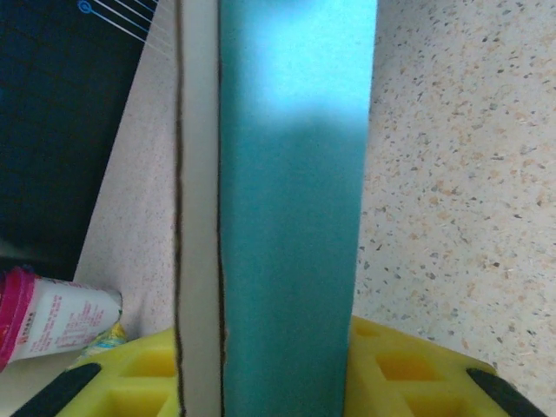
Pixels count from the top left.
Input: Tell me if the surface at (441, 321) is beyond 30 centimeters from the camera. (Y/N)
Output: N
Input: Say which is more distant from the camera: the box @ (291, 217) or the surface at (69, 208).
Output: the surface at (69, 208)
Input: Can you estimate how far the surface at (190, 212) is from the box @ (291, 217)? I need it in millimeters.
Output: 16 millimeters
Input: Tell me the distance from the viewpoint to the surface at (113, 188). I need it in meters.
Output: 0.481 meters
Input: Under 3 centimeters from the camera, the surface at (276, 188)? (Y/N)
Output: N
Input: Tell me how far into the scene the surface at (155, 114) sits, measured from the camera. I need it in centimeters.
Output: 43.7 centimeters
